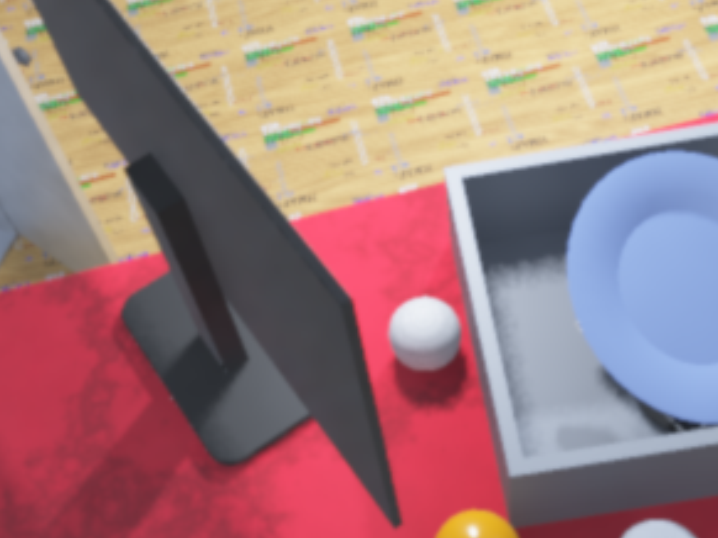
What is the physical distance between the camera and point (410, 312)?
1051mm

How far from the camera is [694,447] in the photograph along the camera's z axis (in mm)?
902

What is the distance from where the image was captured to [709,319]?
0.996 m

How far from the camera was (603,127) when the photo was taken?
199.7 centimetres

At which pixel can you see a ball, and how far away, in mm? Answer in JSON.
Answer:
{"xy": [425, 334], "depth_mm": 1040}

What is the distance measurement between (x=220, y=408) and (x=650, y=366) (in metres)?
0.390

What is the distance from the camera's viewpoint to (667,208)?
1016 mm

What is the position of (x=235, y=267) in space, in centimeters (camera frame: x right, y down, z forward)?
(-9.1, -0.1, 85.7)

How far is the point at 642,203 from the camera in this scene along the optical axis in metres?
1.007

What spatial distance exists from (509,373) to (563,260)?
134 mm

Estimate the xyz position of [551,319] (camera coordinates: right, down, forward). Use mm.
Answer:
(182, 47, 1101)

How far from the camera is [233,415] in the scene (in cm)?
107.7

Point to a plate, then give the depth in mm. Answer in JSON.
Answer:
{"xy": [697, 287], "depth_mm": 1002}

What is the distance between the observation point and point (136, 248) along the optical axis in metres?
1.969
